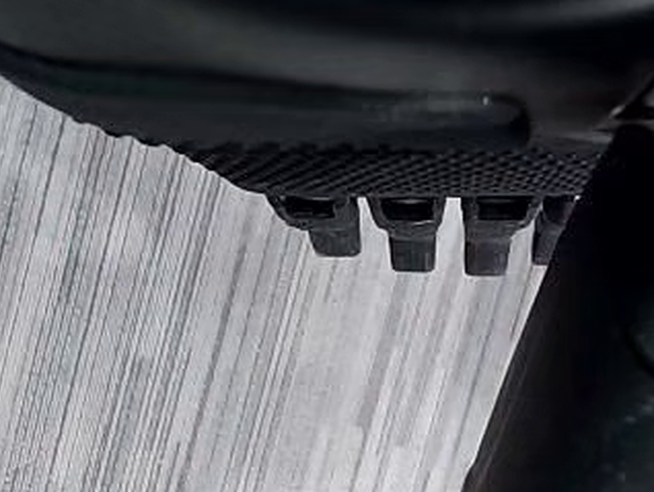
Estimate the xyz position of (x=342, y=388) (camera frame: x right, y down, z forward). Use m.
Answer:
(0.023, 0.198, 0.869)

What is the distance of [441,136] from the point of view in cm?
7.1

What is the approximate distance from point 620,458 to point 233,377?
0.72 m

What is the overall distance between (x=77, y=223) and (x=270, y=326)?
0.24 m

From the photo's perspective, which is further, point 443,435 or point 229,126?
point 443,435

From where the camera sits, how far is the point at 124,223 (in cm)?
66.2

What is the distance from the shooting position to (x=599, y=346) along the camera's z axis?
6.4 centimetres

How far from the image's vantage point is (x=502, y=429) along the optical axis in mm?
82

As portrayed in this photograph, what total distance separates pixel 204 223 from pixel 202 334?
124mm

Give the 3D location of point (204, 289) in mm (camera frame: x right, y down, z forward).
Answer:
(-128, 49, 723)

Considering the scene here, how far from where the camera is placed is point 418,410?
3.203 feet

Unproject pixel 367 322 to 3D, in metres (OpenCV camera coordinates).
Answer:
(0.057, 0.107, 0.872)

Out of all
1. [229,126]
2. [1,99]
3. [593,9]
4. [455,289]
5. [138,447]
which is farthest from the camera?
[455,289]

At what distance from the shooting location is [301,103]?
0.224 ft

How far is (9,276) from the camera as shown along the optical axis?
2.016ft

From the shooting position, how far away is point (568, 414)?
0.224 ft

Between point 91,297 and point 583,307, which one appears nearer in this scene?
point 583,307

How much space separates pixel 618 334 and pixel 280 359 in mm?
753

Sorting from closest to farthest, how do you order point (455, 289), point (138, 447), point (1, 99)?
1. point (1, 99)
2. point (138, 447)
3. point (455, 289)

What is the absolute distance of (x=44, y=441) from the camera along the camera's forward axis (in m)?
0.65

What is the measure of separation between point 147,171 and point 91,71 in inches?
24.29

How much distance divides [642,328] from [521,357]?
0.02 metres
